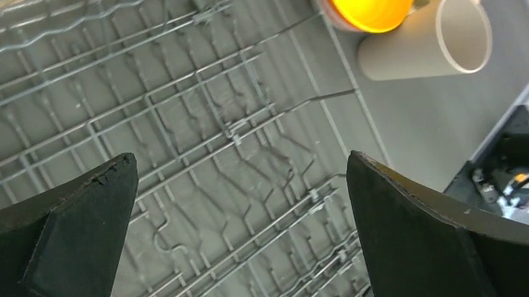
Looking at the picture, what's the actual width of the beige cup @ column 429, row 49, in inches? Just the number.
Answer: 2.9
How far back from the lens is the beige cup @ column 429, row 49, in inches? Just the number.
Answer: 14.6
